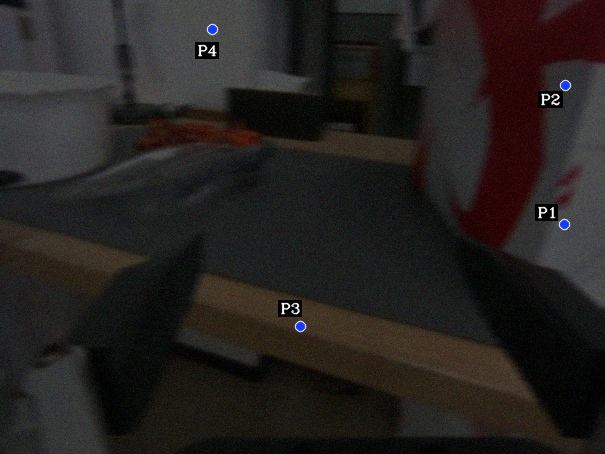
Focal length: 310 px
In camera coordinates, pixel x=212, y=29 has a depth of 34 inches.
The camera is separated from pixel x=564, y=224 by 8 inches.
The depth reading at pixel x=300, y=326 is 8 inches.
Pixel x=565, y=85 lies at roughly 7 inches from the camera.
